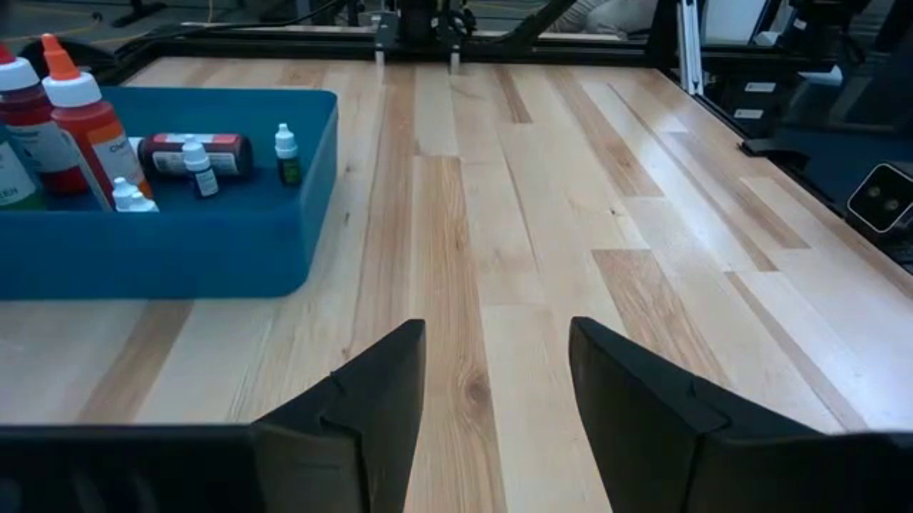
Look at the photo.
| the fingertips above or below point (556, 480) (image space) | above |
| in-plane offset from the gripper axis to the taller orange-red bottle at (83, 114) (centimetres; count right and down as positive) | -25, -4 |
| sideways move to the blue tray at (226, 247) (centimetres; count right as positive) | -14 |
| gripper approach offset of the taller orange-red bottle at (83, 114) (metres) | 0.21 |
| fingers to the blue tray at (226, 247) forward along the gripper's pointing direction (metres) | 0.15 |
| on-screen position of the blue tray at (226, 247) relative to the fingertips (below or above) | above |
